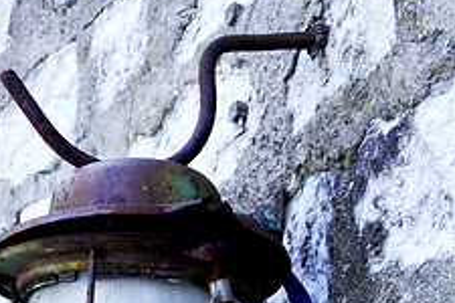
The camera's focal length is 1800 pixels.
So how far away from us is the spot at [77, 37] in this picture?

About 1354mm.

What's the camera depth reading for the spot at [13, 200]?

About 1393mm.

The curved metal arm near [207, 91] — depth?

About 1085mm.

